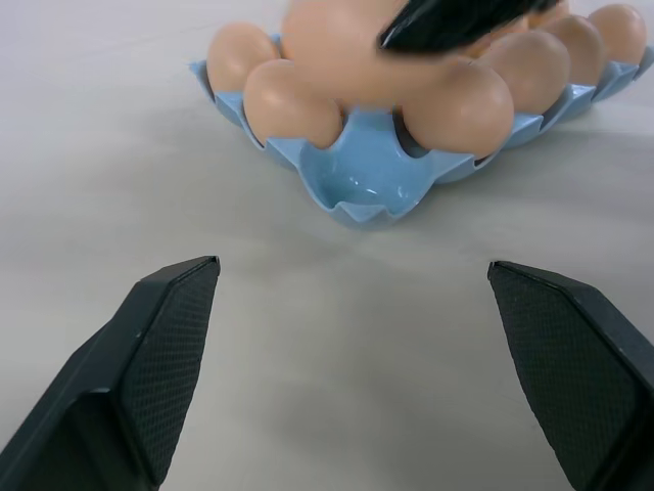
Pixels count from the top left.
The distance from the camera to the light blue egg carton at (373, 188) is 0.156 m.
From the light blue egg carton at (373, 188) to the spot at pixel (423, 149) it is 0.024 m.
In this image, the depth of the spot at pixel (359, 83) is roughly 0.129 m.
The distance from the camera to the spot at pixel (515, 53) is 0.155 m.
Straight-line distance, the spot at pixel (188, 389) to the spot at pixel (359, 83): 0.102 m.
